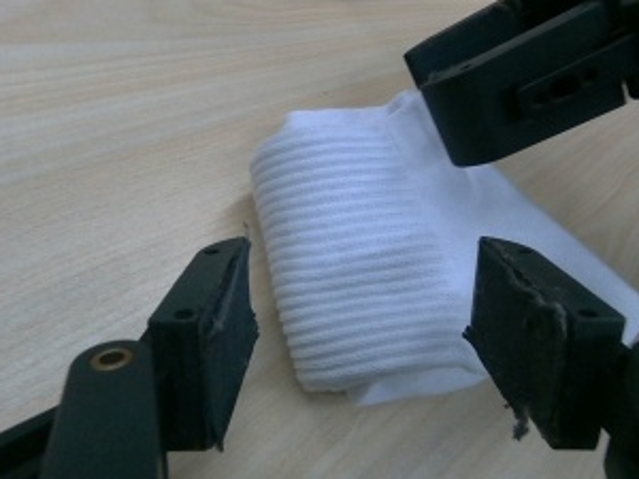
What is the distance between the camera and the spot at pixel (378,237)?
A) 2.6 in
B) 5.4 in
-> B)
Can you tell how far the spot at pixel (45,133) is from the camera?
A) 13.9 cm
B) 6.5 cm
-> A)
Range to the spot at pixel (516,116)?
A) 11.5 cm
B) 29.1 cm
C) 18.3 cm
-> A)
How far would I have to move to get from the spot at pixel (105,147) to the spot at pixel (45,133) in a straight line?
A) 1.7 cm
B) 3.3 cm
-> A)
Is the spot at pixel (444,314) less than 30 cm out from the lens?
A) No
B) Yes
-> B)
